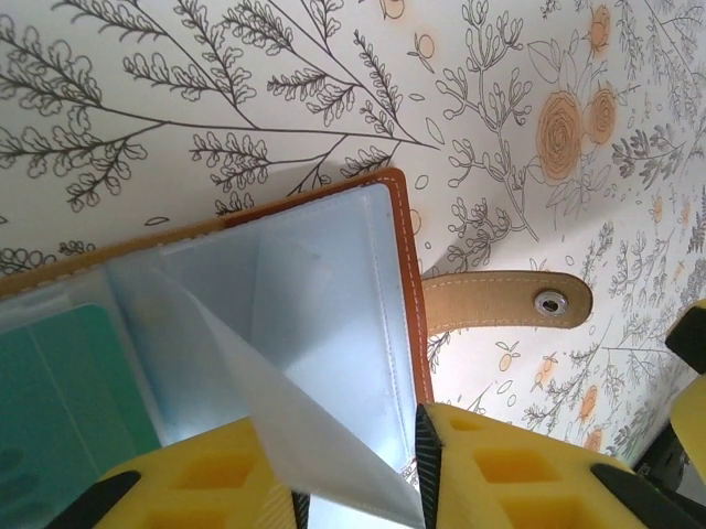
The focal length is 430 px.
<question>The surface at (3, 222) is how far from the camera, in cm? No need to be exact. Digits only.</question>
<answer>8</answer>
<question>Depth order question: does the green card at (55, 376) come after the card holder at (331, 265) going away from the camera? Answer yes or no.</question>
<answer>no</answer>
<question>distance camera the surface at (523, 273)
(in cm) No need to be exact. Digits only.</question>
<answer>14</answer>
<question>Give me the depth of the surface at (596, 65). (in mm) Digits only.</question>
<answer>199</answer>
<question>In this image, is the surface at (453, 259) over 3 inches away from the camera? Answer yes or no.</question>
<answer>yes</answer>
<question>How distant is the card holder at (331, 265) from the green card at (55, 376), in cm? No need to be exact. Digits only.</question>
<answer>7</answer>
